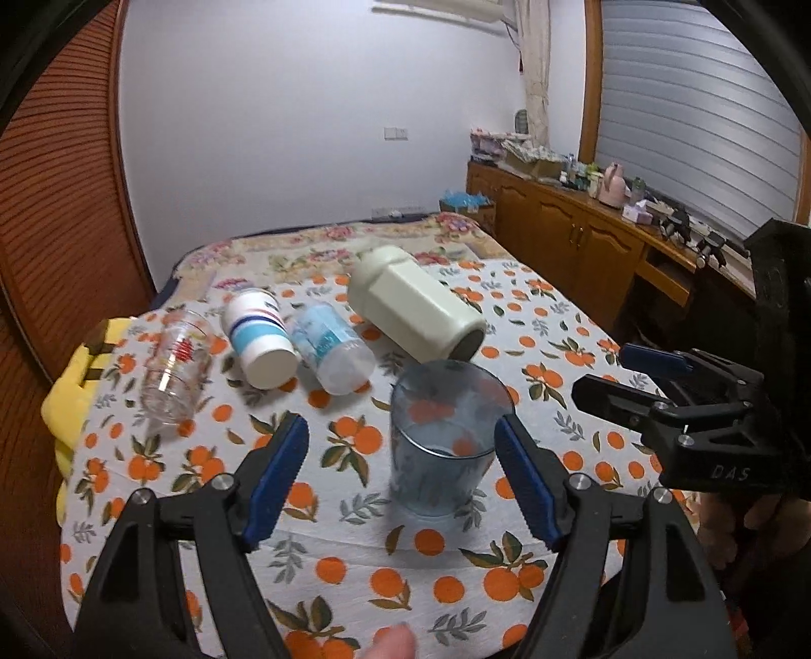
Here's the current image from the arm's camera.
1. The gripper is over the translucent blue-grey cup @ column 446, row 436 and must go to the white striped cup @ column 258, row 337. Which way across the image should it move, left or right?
left
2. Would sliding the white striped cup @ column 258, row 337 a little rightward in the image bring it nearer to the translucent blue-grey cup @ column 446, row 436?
yes
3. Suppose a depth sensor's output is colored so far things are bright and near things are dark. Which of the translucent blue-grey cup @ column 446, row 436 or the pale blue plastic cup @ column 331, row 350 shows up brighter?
the pale blue plastic cup
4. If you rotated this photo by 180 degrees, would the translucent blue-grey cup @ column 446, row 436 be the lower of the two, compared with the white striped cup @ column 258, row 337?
no
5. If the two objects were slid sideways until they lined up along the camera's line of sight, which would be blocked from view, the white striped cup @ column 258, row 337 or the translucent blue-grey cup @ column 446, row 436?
the white striped cup
